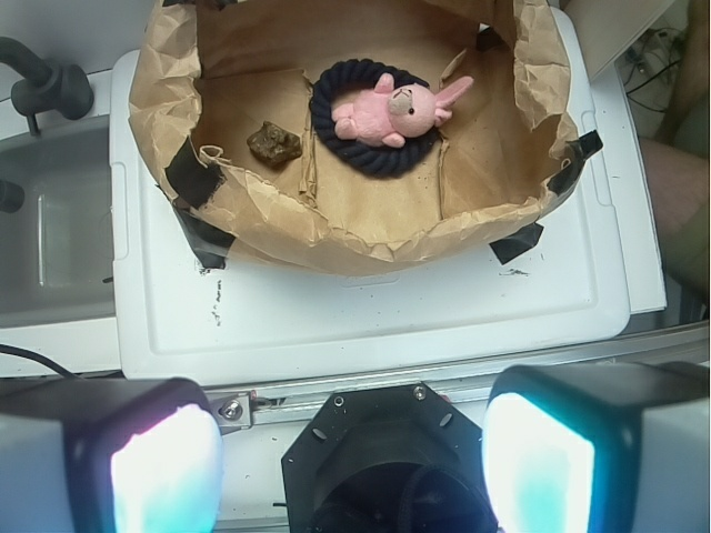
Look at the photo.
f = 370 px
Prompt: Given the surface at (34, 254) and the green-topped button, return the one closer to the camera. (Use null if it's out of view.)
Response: null

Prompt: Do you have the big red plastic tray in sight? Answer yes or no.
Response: no

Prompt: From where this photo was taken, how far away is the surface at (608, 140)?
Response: 30 cm

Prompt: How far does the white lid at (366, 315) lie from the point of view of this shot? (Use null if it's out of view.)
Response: 29 cm

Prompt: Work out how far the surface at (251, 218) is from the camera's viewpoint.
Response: 18 cm

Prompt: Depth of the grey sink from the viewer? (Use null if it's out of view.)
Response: 37 cm

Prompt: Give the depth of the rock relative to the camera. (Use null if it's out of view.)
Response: 27 cm

